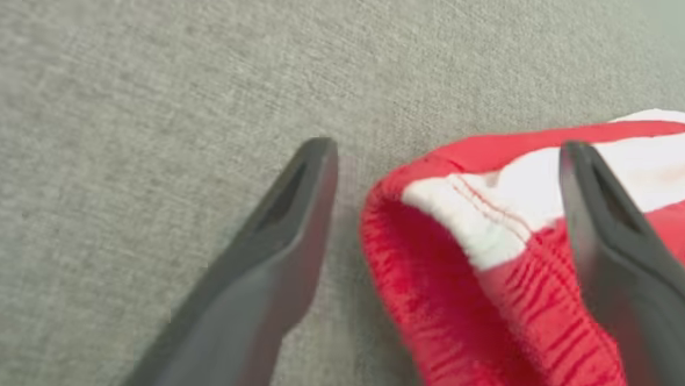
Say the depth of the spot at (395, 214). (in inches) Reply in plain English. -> It's 5.1 inches away.
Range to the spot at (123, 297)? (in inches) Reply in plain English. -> Around 4.3 inches.
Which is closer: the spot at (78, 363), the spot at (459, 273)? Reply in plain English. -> Should be the spot at (78, 363).
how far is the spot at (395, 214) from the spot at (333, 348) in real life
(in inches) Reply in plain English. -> ~1.2 inches
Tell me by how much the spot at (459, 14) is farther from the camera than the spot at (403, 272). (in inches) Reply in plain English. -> About 2.7 inches.
